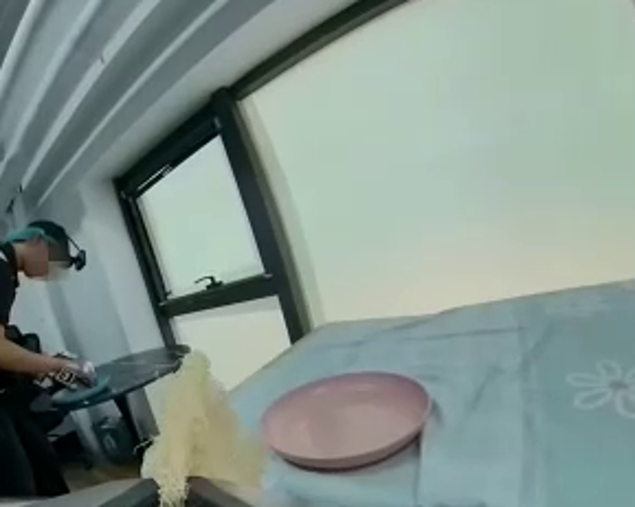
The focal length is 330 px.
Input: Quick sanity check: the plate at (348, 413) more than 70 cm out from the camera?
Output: no
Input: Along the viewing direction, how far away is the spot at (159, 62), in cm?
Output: That's 118.2 cm.
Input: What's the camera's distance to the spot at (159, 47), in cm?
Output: The depth is 117.3 cm.
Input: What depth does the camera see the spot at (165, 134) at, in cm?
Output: Close to 158.7 cm.
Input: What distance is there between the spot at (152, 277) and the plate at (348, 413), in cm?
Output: It comes to 167.3 cm.
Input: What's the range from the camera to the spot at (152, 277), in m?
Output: Somewhere near 1.820 m.
